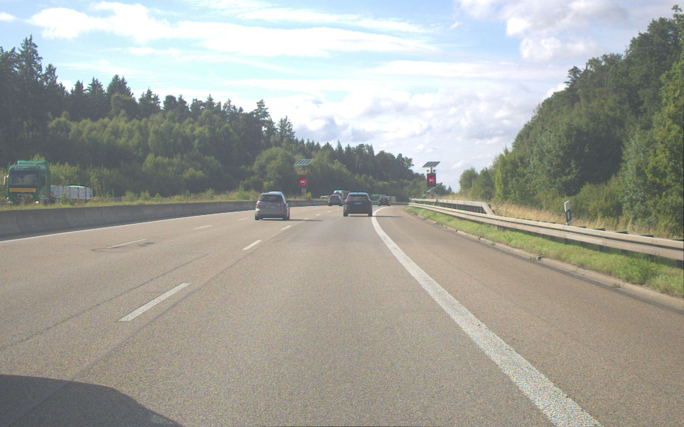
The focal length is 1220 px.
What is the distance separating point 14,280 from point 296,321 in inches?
292

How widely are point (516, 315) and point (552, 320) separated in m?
0.70

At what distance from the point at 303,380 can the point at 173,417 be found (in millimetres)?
1872

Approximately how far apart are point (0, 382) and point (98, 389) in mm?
865

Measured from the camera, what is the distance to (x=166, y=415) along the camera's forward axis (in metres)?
8.20

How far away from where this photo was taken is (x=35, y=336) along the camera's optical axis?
41.1 feet

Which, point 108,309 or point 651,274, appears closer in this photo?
point 108,309

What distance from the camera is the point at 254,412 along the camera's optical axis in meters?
8.35

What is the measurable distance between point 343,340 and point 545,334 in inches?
87.6

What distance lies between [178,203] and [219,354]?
209ft

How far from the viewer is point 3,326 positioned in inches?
522

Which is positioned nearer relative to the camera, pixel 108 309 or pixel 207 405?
pixel 207 405

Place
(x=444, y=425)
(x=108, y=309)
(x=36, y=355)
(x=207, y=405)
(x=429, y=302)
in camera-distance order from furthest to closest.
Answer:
1. (x=429, y=302)
2. (x=108, y=309)
3. (x=36, y=355)
4. (x=207, y=405)
5. (x=444, y=425)

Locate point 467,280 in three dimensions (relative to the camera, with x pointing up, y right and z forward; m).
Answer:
(-1.20, 2.15, 20.61)

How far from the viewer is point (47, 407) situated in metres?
8.39

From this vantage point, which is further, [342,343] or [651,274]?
[651,274]

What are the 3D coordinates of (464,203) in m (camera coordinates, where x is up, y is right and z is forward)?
(0.32, 6.68, 65.52)

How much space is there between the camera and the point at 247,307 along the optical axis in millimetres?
15674

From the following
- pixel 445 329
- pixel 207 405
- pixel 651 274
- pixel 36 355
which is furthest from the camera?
pixel 651 274

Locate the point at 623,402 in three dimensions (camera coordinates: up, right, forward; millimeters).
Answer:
(-1393, 2060, 8851)

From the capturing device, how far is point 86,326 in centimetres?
1328

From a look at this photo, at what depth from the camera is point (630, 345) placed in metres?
12.2

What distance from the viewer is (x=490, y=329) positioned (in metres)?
13.4
